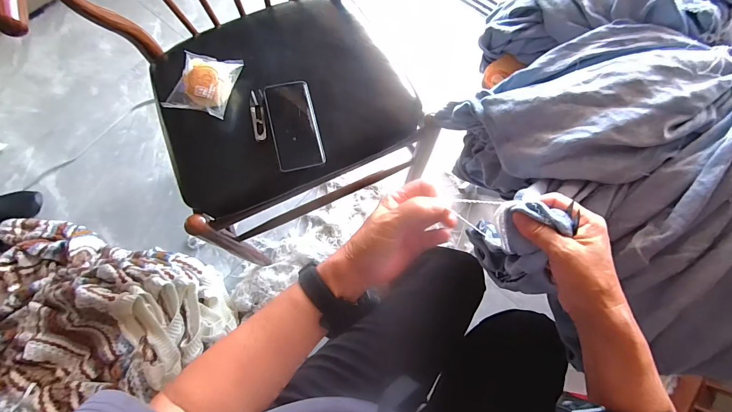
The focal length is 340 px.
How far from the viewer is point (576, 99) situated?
1.246 ft

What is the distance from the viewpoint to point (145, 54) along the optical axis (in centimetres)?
61.2

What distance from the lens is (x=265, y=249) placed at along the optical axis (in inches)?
36.92

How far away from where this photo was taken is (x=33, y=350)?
699mm

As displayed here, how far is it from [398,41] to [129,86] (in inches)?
34.19

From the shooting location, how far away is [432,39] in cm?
105.7

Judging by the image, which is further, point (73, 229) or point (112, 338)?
point (73, 229)

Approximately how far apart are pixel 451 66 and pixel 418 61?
0.348 feet

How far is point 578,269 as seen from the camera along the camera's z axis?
0.290 meters

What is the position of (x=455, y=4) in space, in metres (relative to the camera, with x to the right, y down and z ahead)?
(0.275, -0.620, 1.034)

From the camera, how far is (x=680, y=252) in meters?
0.351

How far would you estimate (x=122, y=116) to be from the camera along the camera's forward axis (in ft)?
3.516

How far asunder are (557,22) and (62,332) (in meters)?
1.089

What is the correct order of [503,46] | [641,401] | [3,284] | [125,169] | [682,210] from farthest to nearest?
1. [125,169]
2. [3,284]
3. [503,46]
4. [682,210]
5. [641,401]

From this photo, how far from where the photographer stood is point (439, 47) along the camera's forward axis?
1.067 meters

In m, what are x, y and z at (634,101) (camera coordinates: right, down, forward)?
(0.288, -0.112, 0.361)

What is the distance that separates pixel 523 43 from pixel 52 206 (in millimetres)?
1220

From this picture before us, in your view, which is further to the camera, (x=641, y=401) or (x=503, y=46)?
(x=503, y=46)

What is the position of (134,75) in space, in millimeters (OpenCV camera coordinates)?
(-742, -420, 1081)

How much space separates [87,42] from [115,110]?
247mm

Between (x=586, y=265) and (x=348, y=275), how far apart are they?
0.209 metres

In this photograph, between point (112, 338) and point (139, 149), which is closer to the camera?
point (112, 338)

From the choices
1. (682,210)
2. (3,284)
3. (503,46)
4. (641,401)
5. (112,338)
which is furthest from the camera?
(3,284)
